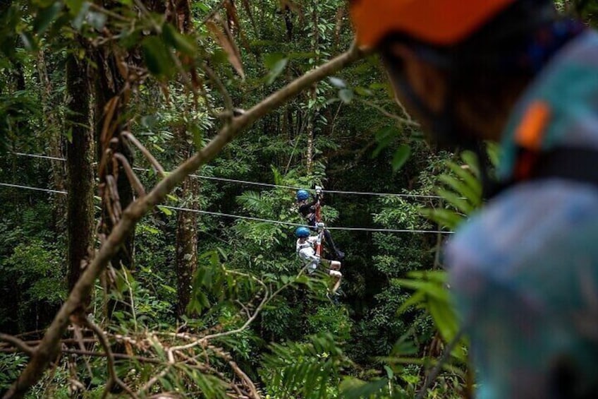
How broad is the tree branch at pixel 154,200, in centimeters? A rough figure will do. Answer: around 8 centimeters
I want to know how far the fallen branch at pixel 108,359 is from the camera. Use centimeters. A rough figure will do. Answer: around 420 centimeters
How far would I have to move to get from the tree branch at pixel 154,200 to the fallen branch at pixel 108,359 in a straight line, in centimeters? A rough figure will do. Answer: around 86 centimeters
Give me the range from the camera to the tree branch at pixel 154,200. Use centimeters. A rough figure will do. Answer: around 394 centimeters
